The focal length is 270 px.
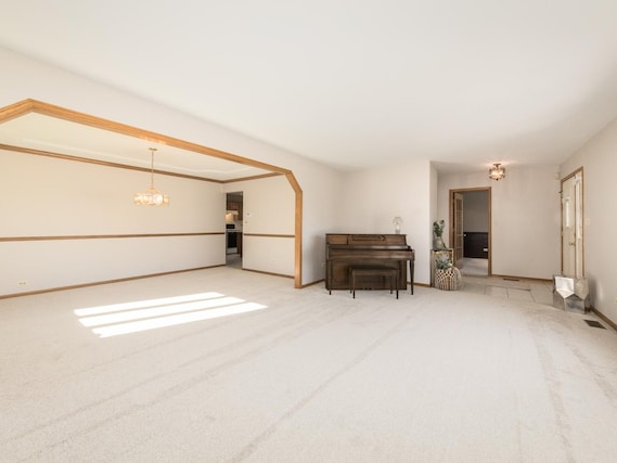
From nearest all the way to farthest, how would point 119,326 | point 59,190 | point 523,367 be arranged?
point 523,367, point 119,326, point 59,190

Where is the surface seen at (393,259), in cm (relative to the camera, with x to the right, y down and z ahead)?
(148, 49, 456)

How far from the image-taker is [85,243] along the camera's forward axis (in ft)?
17.9

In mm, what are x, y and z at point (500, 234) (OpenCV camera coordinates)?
(4466, 74, 5990)

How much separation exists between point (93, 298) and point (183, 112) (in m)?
3.44

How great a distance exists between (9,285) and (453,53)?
6847 millimetres

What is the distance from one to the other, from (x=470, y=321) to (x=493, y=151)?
9.93ft

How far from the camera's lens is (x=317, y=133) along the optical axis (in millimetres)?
3826

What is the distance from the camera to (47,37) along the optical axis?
1.99 meters

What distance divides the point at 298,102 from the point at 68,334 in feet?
11.5

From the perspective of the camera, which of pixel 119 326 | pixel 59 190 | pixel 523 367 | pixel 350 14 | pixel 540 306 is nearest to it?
pixel 350 14

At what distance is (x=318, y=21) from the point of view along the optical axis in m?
1.71

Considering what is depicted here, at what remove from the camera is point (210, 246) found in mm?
7736

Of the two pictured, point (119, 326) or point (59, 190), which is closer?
point (119, 326)

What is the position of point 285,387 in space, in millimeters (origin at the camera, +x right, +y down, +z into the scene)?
(-161, 1145, 1966)

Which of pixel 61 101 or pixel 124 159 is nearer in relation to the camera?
pixel 61 101

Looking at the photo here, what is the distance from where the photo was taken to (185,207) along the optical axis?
715 centimetres

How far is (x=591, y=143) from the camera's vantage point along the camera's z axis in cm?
368

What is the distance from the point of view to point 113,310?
384 centimetres

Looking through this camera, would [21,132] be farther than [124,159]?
No

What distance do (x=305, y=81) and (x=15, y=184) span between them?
5413 mm

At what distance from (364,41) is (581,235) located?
183 inches

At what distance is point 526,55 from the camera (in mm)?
1959
